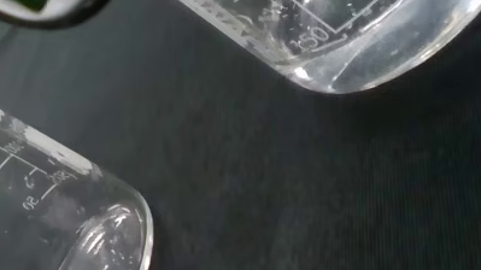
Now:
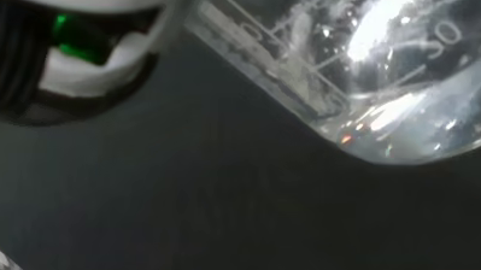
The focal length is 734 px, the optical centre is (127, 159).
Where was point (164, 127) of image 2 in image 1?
out of view
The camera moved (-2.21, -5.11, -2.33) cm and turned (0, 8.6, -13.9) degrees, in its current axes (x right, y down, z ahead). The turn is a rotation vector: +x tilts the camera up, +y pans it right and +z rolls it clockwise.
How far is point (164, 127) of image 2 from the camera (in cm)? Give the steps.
Same point in image 1: out of view, so can't triangulate
Depth by eye ≈ 30.3 cm
